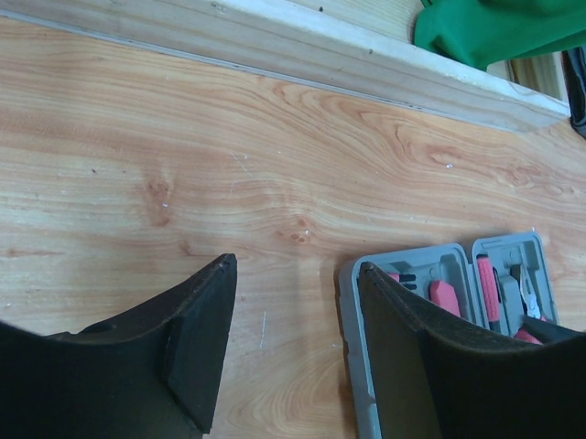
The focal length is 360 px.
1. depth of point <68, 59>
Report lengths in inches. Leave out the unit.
7.2
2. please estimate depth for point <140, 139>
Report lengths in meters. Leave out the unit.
0.195
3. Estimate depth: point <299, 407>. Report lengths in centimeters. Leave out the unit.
21.6
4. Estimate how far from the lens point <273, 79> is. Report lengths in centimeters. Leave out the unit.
24.8
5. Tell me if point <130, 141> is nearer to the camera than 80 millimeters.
Nope.
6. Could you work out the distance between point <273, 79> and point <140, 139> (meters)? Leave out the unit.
0.103
